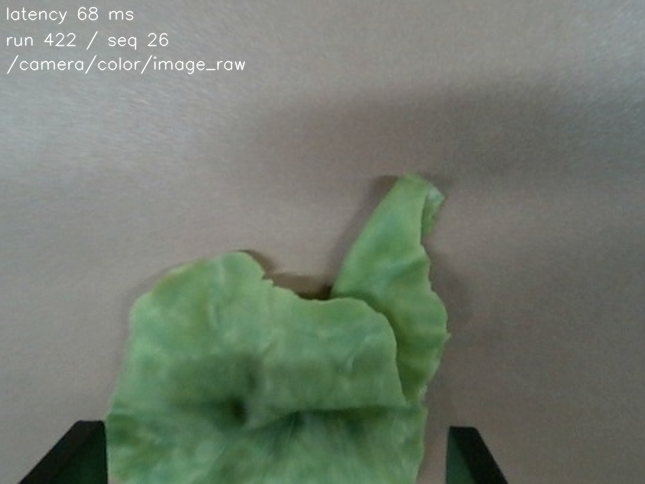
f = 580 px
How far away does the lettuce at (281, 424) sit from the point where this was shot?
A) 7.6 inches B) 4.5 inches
A
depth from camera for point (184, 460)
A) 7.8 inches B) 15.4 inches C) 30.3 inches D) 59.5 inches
A
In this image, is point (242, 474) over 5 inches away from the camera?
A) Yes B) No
A
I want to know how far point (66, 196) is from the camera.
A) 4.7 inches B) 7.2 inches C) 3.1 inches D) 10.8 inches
B
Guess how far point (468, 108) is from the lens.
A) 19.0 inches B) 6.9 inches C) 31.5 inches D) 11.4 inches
B
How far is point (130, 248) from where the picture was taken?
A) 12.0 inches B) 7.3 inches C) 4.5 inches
B
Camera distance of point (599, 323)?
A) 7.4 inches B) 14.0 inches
A
